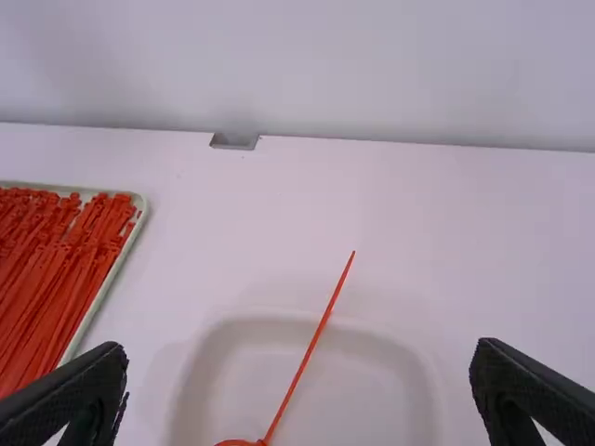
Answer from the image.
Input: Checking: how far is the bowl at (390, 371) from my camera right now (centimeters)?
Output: Around 28.8cm.
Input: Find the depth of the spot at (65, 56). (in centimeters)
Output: Depth: 48.0cm.
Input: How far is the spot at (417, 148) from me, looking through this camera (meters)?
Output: That's 0.453m.
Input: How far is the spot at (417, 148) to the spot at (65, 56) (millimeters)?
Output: 477mm
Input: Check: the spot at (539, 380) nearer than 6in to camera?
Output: yep
